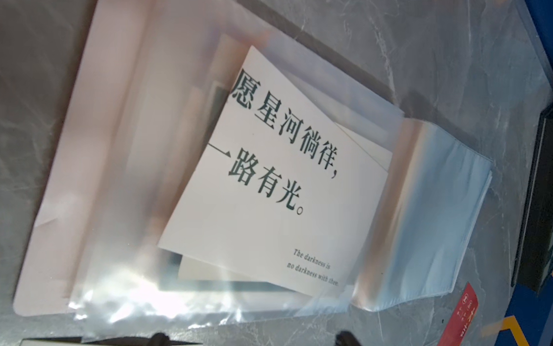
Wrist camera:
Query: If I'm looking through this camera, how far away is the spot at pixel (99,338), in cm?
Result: 15.0
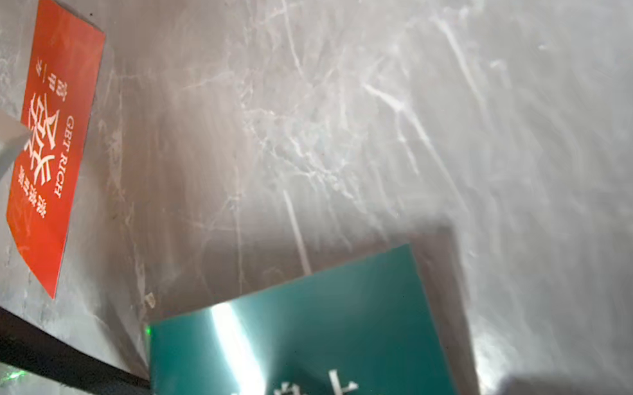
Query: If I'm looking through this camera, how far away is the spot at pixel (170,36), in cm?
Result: 17.7
